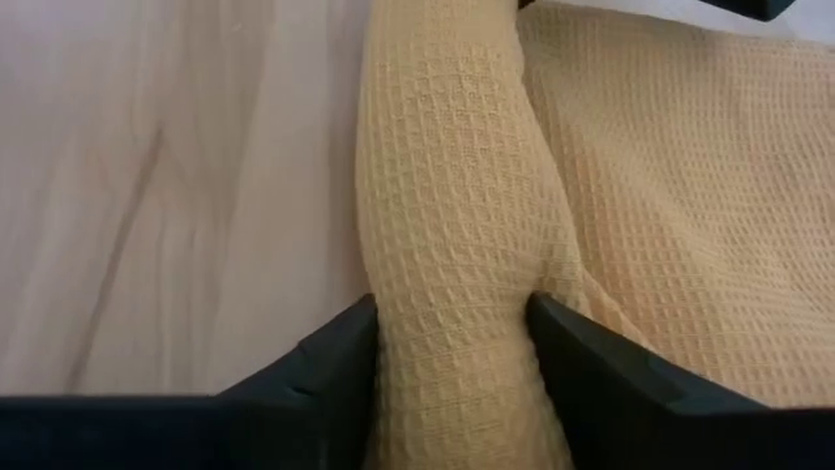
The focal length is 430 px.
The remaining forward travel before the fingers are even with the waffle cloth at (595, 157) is 48mm.
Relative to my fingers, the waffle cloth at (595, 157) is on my right.
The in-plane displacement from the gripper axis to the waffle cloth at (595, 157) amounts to 49mm right and 31mm up.
